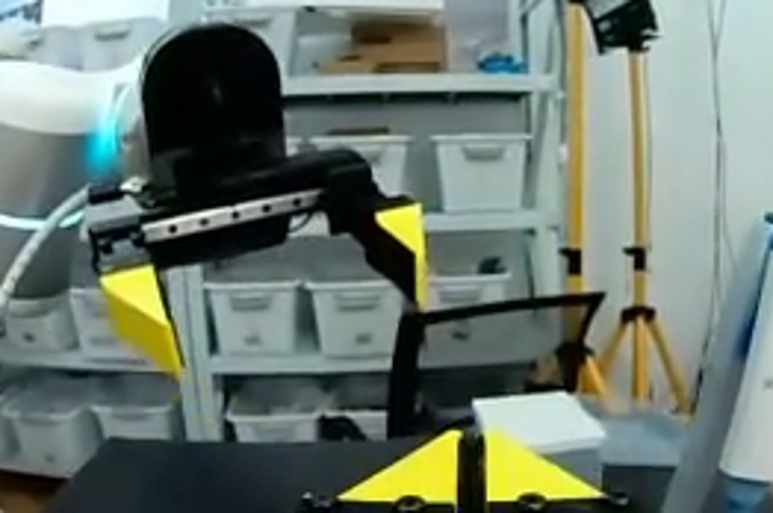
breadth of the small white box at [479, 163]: 0.26m
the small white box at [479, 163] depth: 1.85m
